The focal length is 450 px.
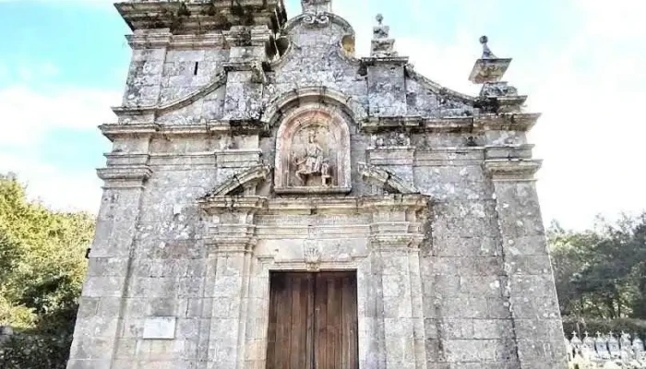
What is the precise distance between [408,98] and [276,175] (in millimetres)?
2466

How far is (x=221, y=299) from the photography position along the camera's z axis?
593cm

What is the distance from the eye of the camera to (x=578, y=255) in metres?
29.5

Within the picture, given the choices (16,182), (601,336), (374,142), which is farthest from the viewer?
(16,182)

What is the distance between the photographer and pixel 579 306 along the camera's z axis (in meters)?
28.4

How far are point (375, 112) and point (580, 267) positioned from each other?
27275mm

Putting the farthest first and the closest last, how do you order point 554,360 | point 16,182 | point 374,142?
1. point 16,182
2. point 374,142
3. point 554,360

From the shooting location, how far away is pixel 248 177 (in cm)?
654

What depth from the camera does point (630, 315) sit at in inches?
963

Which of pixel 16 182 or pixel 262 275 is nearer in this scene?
pixel 262 275

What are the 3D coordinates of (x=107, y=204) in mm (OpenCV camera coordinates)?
(-3212, 296, 6734)

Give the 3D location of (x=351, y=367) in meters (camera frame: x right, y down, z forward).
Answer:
(0.36, 2.35, 5.79)

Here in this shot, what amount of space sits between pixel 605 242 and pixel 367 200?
26.7 m

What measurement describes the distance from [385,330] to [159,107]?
4929 mm

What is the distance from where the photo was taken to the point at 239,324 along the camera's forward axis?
19.2 feet

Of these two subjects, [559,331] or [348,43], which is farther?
[348,43]

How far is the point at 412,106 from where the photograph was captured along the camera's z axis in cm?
720

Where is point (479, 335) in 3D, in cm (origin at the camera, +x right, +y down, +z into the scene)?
(198, 191, 571)

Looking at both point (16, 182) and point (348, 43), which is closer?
point (348, 43)

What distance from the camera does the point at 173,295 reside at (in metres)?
6.15

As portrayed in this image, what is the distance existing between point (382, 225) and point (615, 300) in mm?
27527

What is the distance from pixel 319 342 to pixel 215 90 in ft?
14.4

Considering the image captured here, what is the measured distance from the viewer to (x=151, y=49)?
331 inches
